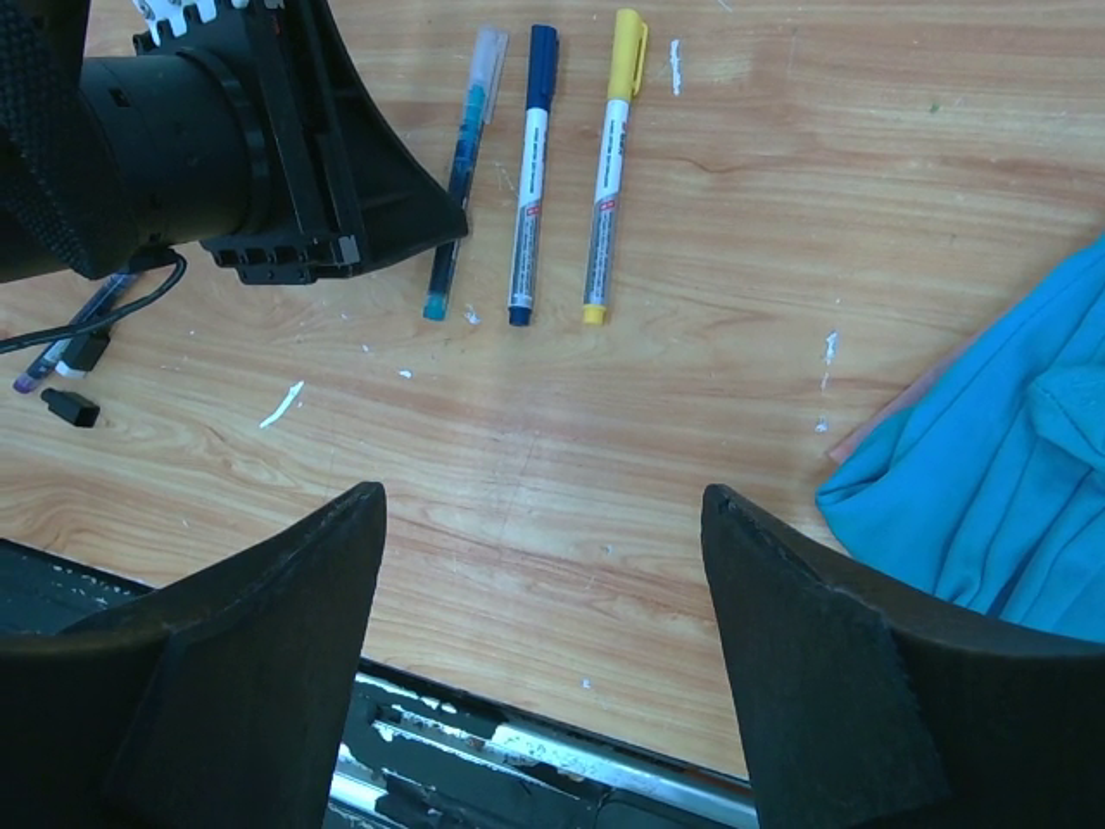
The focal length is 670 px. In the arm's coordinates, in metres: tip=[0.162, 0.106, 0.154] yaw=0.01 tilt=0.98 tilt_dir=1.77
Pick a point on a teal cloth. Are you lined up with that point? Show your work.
Teal cloth: at (1002, 484)
Going straight down, the gripper lands at: (625, 485)
Offset right in the image ≈ 0.133 m
Offset up in the image ≈ 0.001 m
Image right, in the arm's axes = (cos(yaw), sin(yaw)) = (cos(0.01), sin(0.01)) = (1.000, 0.010)
Image up, in the arm's axes = (-sin(yaw), cos(yaw)) = (-0.010, 1.000)
Move = offset right · image right + offset up · image up = 0.133 · (1.000, 0.010) + 0.001 · (-0.010, 1.000) = (0.133, 0.002) m
Goal = tip + move = (0.162, 0.106) + (0.133, 0.002) = (0.295, 0.108) m
Length of the move = √(0.133² + 0.002²) = 0.133 m
Lined up (within 0.02 m)? 0.133 ≥ 0.02, so no
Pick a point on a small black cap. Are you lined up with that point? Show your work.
Small black cap: at (69, 406)
Going straight down, the gripper lands at: (625, 485)
Offset right in the image ≈ -0.311 m
Offset up in the image ≈ 0.042 m
Image right, in the arm's axes = (cos(yaw), sin(yaw)) = (cos(0.01), sin(0.01)) = (1.000, 0.010)
Image up, in the arm's axes = (-sin(yaw), cos(yaw)) = (-0.010, 1.000)
Move = offset right · image right + offset up · image up = -0.311 · (1.000, 0.010) + 0.042 · (-0.010, 1.000) = (-0.311, 0.039) m
Goal = tip + move = (0.162, 0.106) + (-0.311, 0.039) = (-0.149, 0.145) m
Length of the move = √((-0.311)² + 0.039²) = 0.313 m
Lined up (within 0.02 m)? 0.313 ≥ 0.02, so no
